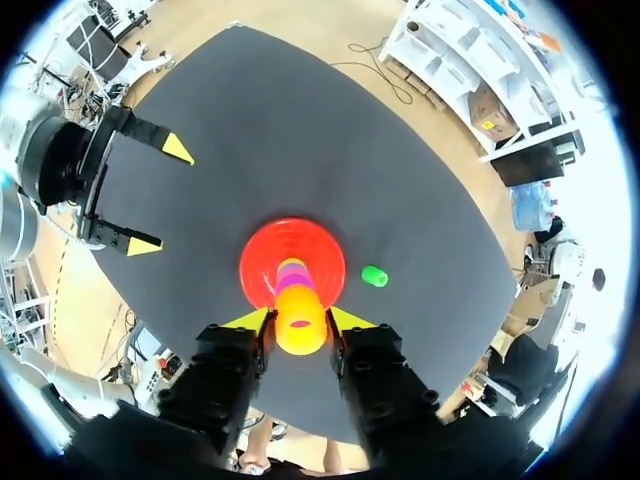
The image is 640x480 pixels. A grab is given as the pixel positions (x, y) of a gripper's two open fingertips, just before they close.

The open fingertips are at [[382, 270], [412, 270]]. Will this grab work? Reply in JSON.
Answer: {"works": false, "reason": "finger_hits_object"}

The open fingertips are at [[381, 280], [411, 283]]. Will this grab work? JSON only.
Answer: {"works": false, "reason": "finger_hits_object"}

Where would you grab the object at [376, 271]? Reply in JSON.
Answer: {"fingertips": [[366, 287], [379, 262]]}

